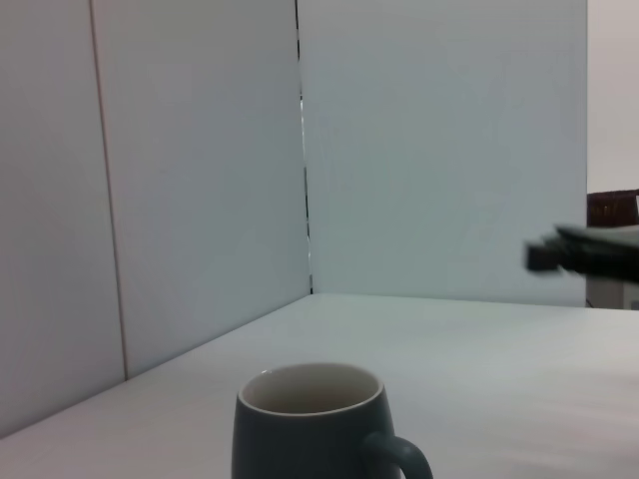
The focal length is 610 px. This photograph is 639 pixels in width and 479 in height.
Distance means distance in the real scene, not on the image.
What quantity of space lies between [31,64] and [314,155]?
471 millimetres

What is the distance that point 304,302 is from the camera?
886 millimetres

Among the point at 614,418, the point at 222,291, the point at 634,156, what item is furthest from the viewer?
the point at 634,156

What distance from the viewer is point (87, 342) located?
21.85 inches

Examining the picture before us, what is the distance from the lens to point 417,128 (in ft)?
2.740

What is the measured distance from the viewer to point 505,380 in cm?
53.4

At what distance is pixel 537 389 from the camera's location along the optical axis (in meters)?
0.509

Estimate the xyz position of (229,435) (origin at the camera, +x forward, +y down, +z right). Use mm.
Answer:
(464, 147, -64)

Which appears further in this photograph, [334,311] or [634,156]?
[634,156]

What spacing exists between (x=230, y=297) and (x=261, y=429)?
1.492 feet

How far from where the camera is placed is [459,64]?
0.799m

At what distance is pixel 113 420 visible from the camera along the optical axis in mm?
507

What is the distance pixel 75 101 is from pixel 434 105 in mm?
470

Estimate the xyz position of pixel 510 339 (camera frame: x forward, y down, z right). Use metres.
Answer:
(0.647, 0.103, 0.209)

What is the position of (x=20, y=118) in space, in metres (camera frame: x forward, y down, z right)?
(0.495, -0.100, -0.236)

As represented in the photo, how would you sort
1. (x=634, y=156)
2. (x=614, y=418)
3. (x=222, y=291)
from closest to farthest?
(x=614, y=418), (x=222, y=291), (x=634, y=156)

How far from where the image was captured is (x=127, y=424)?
49.9cm

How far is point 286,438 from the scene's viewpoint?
0.954 ft

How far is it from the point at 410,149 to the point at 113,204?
430mm

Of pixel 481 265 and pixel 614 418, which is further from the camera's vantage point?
pixel 481 265

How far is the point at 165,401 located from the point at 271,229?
1.086 ft

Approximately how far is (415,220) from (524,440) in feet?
1.524

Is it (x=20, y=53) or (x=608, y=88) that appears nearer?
(x=20, y=53)
